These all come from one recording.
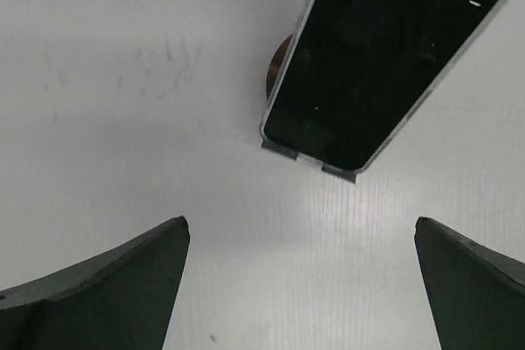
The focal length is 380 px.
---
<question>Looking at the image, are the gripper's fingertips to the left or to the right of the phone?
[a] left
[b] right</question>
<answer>[a] left</answer>
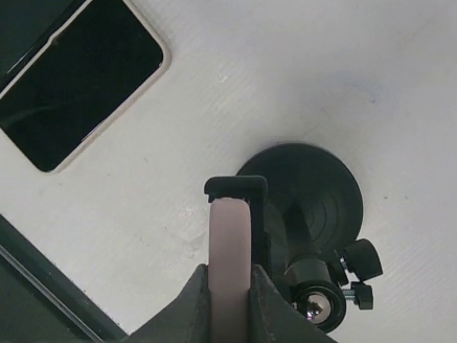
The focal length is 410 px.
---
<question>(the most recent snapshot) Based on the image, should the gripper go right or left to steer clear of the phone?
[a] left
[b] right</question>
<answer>[b] right</answer>
